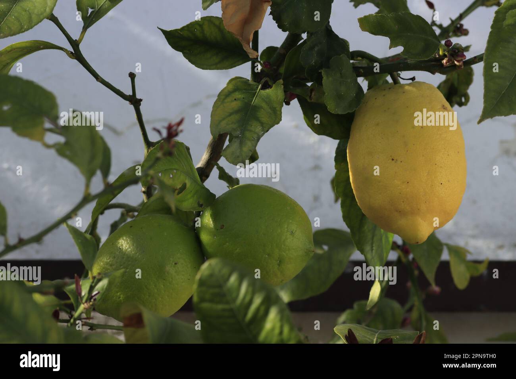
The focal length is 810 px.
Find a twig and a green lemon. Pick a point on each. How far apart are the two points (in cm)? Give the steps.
Twig: pixel (414, 66), depth ~ 48.1 cm
Green lemon: pixel (258, 231), depth ~ 46.2 cm
Gap across the image ~ 13.4 cm
Depth gap = 48.1 - 46.2 = 1.9 cm
Straight-line distance = sqrt(gap across the image**2 + depth gap**2) = sqrt(13.4**2 + 1.9**2) = 13.5 cm
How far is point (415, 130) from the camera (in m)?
0.465
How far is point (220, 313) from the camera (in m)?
0.300
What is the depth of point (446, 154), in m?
0.467
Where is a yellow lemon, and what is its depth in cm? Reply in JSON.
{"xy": [407, 159], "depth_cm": 46.1}
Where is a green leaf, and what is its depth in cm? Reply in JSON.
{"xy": [355, 216], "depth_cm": 53.8}
